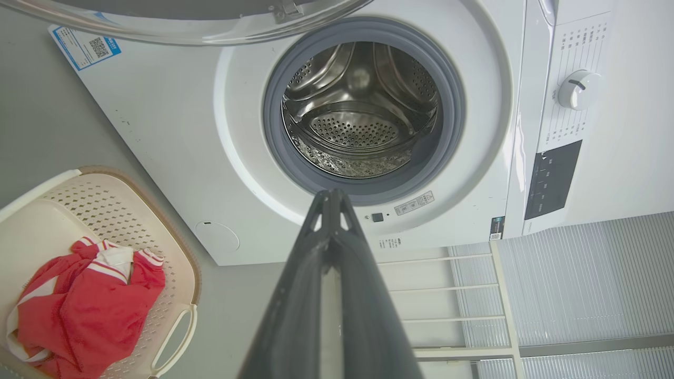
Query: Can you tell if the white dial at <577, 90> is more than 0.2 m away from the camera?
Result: Yes
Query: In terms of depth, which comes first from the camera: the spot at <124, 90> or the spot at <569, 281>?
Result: The spot at <124, 90>
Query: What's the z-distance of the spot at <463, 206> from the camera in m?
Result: 0.501 m
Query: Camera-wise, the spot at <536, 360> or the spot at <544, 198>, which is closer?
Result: The spot at <544, 198>
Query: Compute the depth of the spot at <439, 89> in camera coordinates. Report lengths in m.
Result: 0.406 m
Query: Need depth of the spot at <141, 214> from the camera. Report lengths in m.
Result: 0.423 m
